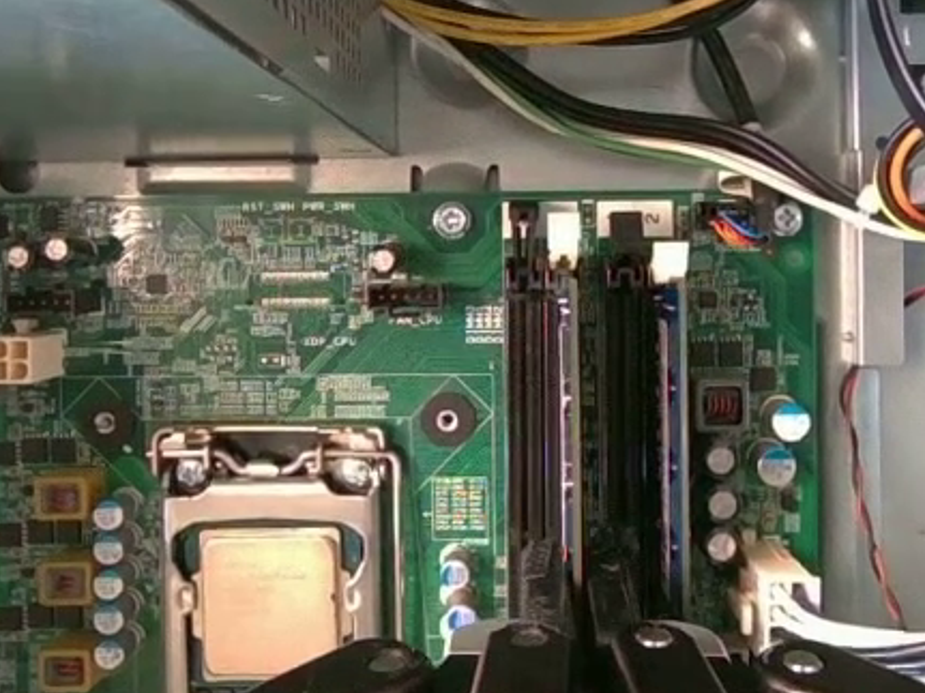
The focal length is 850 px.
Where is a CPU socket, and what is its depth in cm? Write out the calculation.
Position in the image: (280, 513)
Edge pixels: (164, 575), (402, 561)
Span in the image = sqrt((402 - 164)**2 + (575 - 561)**2) = 238 px
Actual span ~ 5.0 cm
Depth = focal length * actual span / span in the image = 850 * 5.0 / 238 = 17.9 cm
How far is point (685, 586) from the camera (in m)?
0.162
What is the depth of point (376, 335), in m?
0.185
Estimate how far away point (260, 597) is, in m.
0.179
